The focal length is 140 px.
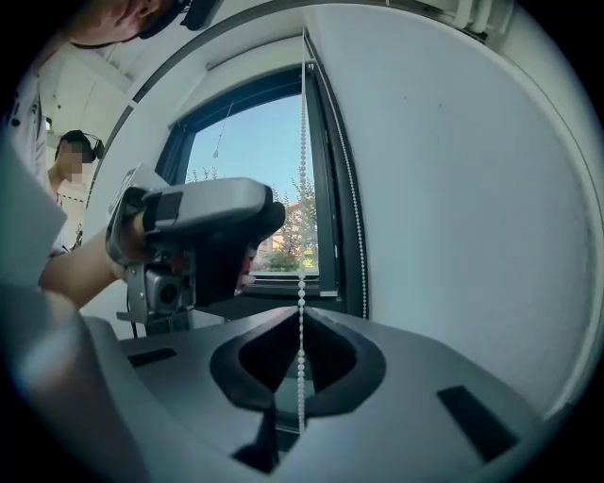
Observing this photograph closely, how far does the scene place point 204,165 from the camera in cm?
50.5

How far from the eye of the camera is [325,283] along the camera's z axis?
25.6 centimetres

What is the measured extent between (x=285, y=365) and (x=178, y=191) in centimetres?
13.0

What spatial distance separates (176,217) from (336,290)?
25.1cm

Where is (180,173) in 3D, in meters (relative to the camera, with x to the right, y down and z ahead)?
(-0.570, -0.312, 0.511)

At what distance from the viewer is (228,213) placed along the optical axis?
0.074m

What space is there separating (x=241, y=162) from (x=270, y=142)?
0.419 feet

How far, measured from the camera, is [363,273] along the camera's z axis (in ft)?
0.726

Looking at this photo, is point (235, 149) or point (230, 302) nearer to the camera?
point (230, 302)

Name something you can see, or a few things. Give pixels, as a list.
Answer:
- beads (301, 283)

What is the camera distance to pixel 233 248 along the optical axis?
0.345ft

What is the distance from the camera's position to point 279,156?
0.430m

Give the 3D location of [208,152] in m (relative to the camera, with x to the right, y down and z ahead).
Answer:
(-0.422, -0.390, 0.510)

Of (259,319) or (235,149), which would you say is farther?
(235,149)

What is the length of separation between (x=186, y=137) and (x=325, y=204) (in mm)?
818

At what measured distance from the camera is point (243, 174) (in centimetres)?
45.4

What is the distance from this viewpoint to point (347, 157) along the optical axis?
0.243m
